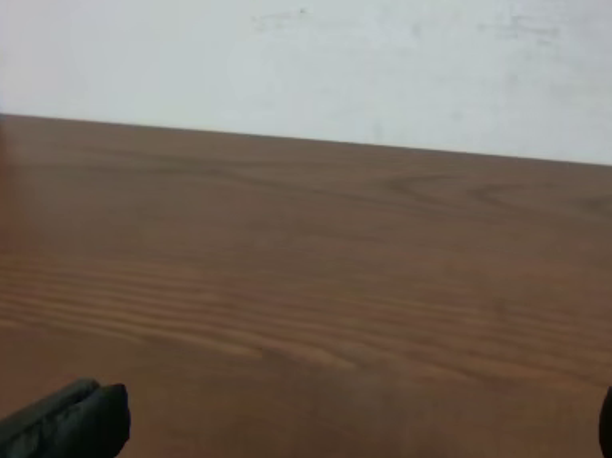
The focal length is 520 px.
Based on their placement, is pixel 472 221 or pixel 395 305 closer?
pixel 395 305

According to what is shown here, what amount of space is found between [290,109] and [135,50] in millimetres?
190

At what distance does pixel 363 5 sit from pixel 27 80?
1.390 feet

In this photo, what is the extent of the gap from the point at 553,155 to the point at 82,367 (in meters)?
0.512

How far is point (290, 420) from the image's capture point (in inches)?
11.46

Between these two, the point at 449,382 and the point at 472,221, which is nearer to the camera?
the point at 449,382

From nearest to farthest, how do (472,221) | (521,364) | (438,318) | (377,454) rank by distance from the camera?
(377,454)
(521,364)
(438,318)
(472,221)

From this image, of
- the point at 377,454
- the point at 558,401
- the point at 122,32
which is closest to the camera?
the point at 377,454

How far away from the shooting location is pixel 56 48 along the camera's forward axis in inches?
25.37

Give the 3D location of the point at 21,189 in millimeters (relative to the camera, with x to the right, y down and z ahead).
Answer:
(-270, -38, 530)

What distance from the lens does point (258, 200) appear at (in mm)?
504

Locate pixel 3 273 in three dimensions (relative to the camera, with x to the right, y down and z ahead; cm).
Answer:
(-22.3, 3.3, 41.5)

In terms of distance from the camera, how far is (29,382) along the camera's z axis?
0.323m

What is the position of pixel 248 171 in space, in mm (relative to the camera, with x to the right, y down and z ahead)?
(-58, -61, 558)

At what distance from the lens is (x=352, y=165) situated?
0.567 meters

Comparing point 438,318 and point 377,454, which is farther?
point 438,318

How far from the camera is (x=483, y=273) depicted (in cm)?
39.6

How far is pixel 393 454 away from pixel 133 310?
0.204 metres

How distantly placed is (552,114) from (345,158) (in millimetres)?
234

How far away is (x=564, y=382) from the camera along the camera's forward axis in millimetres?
302

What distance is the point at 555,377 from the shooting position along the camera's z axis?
12.03 inches

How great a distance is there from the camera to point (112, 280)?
405 mm

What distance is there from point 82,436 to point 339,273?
31.7 cm
